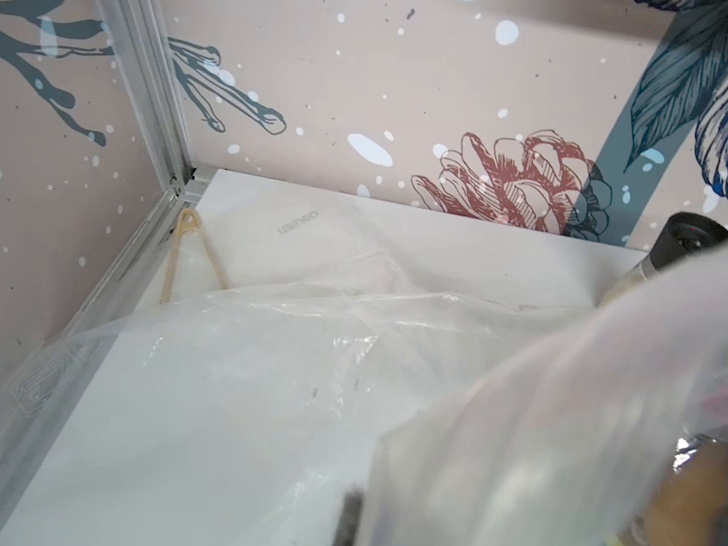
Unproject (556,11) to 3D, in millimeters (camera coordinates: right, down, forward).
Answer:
(192, -245, 419)

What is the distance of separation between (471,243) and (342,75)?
0.246 metres

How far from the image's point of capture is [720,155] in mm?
491

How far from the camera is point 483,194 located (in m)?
0.570

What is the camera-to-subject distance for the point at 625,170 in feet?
1.711

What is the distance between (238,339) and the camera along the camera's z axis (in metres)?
0.419

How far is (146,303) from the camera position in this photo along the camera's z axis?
1.437 feet

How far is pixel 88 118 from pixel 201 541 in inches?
16.03

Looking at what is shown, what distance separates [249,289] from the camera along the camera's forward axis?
0.458 metres

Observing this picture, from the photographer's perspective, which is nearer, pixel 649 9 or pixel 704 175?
pixel 649 9

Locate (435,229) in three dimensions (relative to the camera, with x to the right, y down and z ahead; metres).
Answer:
(0.092, -0.053, 0.541)

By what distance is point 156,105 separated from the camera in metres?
0.512

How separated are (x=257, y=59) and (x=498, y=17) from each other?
0.273 m

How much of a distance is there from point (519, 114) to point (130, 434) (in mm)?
511

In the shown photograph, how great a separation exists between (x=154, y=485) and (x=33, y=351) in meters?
0.208

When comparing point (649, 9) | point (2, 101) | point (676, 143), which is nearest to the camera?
point (2, 101)

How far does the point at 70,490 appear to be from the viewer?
1.076 feet

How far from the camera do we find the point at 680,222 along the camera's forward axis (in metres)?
0.387

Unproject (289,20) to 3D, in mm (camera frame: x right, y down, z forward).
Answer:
(-82, -260, 462)

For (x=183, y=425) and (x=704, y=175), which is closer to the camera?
(x=183, y=425)

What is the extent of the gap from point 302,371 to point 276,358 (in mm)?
29

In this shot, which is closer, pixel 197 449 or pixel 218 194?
pixel 197 449

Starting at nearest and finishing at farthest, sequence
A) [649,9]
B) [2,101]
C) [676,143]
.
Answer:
[2,101], [649,9], [676,143]
